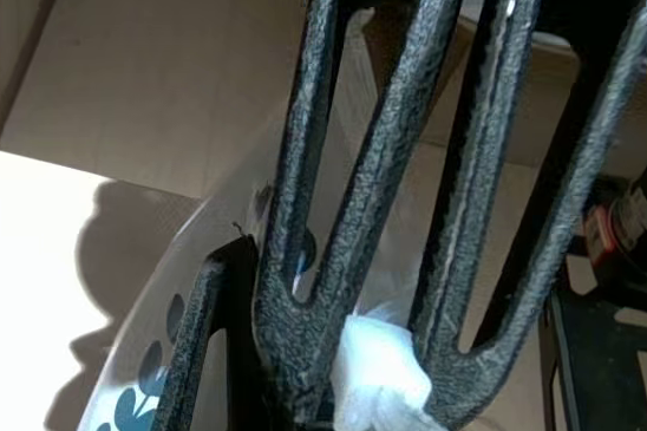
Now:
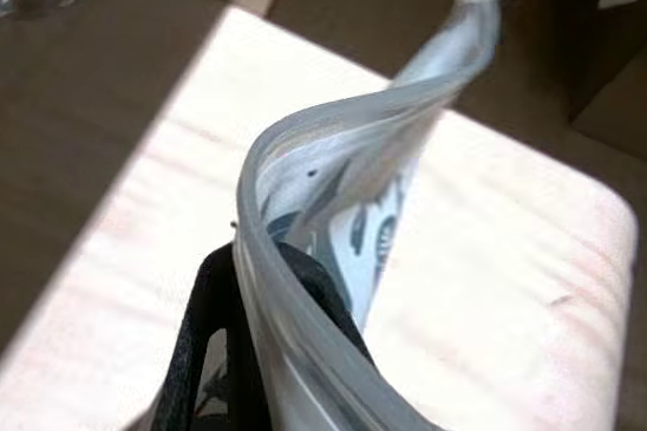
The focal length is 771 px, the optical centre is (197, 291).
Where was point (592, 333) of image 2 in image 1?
hidden
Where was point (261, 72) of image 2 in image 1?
out of view
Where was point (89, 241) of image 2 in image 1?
out of view
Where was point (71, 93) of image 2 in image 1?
out of view
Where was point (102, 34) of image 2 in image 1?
out of view
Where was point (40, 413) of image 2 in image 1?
out of view
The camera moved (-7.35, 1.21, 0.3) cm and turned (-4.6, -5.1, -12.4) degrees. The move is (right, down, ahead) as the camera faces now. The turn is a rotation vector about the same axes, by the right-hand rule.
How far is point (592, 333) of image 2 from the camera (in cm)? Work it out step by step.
Match in image 1: hidden, so can't triangulate
Depth by eye ≈ 29.4 cm
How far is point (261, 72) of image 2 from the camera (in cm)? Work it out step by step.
Match in image 1: out of view, so can't triangulate
Depth by eye ≈ 31.7 cm
